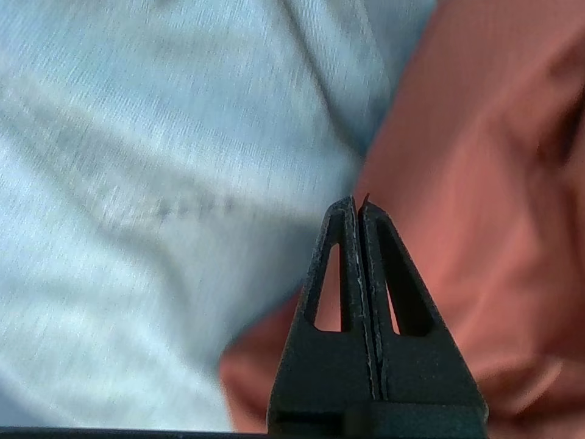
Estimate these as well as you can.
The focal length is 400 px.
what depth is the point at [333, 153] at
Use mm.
About 167mm
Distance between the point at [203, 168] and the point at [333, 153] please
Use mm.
About 55mm
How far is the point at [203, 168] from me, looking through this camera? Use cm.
About 16.8cm
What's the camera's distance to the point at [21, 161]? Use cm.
About 15.6cm
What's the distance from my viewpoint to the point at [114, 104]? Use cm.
About 15.0cm
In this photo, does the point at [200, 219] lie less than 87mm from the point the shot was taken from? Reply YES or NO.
NO
